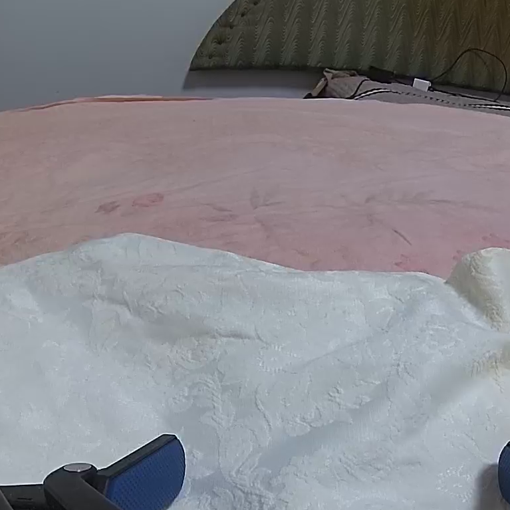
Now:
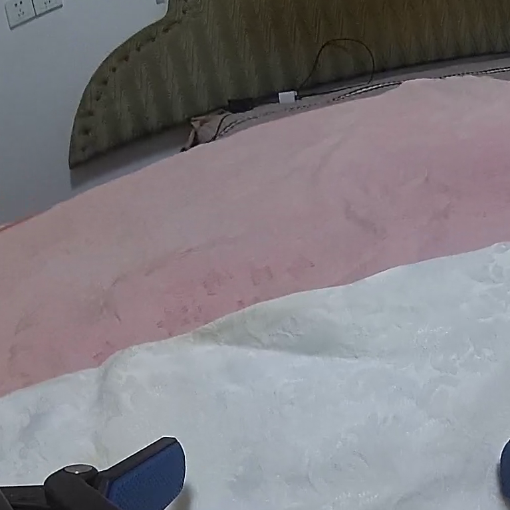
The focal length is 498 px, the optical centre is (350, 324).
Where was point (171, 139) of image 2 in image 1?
[297, 81]
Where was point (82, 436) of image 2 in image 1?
[488, 336]
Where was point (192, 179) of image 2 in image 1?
[394, 133]
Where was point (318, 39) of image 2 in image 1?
[464, 43]
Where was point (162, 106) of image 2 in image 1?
[301, 47]
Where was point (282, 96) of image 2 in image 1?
[418, 81]
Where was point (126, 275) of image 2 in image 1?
[385, 200]
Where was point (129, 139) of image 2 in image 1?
[258, 65]
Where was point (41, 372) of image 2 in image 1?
[336, 259]
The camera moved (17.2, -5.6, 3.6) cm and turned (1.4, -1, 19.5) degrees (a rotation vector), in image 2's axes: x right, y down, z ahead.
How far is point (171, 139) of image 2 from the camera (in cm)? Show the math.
Same point in image 1: (297, 81)
Lens distortion: too large to triangulate
Depth ~ 137.1 cm
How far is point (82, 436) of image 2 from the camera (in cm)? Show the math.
Same point in image 1: (488, 336)
Lens distortion: too large to triangulate
Depth ~ 17.6 cm
